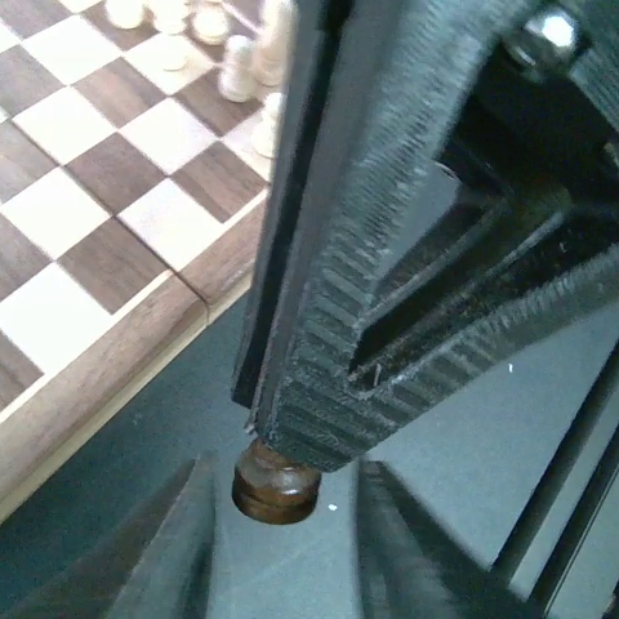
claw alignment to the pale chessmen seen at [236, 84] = left 23 mm; up 66 mm
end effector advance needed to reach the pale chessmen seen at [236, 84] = 170 mm
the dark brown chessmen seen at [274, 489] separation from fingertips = 11 mm
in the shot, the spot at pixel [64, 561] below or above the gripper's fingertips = below
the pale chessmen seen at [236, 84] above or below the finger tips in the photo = above
